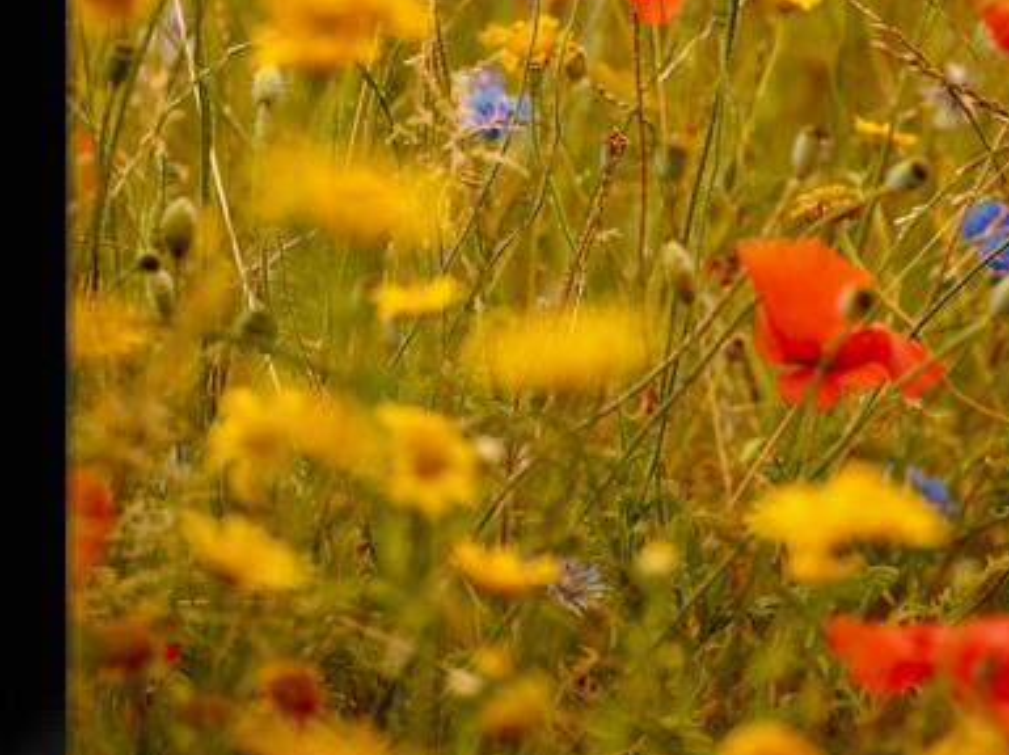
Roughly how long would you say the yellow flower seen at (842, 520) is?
50 millimeters.
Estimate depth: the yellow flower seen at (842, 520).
954 millimeters.
